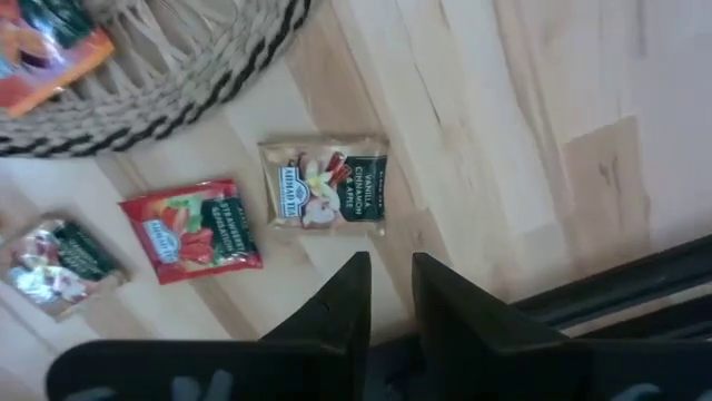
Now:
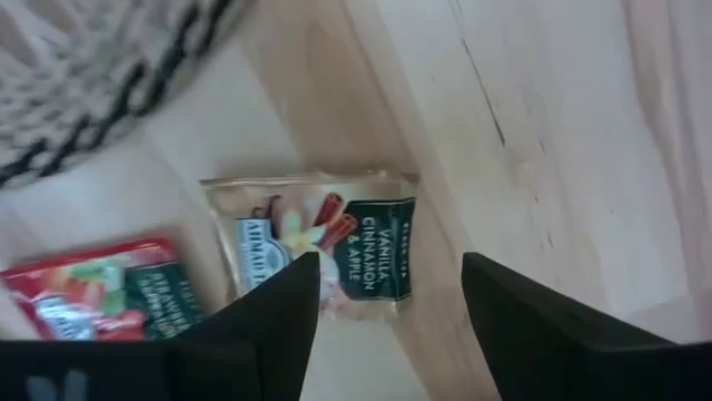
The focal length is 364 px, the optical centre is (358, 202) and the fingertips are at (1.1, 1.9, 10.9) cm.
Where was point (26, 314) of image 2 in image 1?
[135, 231]
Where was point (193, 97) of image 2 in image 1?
[255, 93]
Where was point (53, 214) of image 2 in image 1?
[159, 164]
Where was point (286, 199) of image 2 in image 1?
[309, 155]
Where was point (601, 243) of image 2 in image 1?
[501, 185]
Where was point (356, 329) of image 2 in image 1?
[349, 242]
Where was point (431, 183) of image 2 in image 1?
[396, 145]
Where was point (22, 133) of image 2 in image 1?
[152, 112]
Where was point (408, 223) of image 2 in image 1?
[382, 171]
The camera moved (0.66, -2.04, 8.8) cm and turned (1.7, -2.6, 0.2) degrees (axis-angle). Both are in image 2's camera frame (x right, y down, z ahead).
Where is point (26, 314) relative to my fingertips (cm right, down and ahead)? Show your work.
In image 1: (135, 231)
Lens distortion: small
Without the rotation = (135, 231) rotated by (-1.7, 2.6, -0.2) degrees = (157, 242)
Shift in x = 157 - 26 = 131 px
Pixels from centre = 157 - 358 = -201 px
Depth = (focal length · move right - pixels from centre · move ahead) / shift = (364 · 0.66 - (-201) · 8.8) / 131 = (240.24 - (-1768.8)) / 131 = 2009.04 / 131 = 15.3 cm
Right of the camera ≈ -14.2 cm
Down from the camera ≈ 4.8 cm
Offset = (right, down, depth) - fingertips = (-14.2, 4.8, 15.3) - (1.1, 1.9, 10.9) = (-15.3, 2.9, 4.4) cm
If I closed now, would that point be between the fingertips? no
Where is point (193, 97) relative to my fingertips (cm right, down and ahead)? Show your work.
In image 1: (255, 93)
Lens distortion: small
Without the rotation = (255, 93) rotated by (-1.7, 2.6, -0.2) degrees = (273, 106)
Shift in x = 273 - 193 = 80 px
Pixels from centre = 273 - 358 = -85 px
Depth = (focal length · move right - pixels from centre · move ahead) / shift = (364 · 0.66 - (-85) · 8.8) / 80 = (240.24 - (-748)) / 80 = 988.24 / 80 = 12.4 cm
Right of the camera = (x - centre x) · depth / focal length = (193 - 358) · 12.4 / 364 = -5.6 cm
Down from the camera = (y - centre y) · depth / focal length = (97 - 202) · 12.4 / 364 = -3.6 cm
Offset = (right, down, depth) - fingertips = (-5.6, -3.6, 12.4) - (1.1, 1.9, 10.9) = (-6.7, -5.5, 1.5) cm
If I closed now, would that point be between the fingertips? no
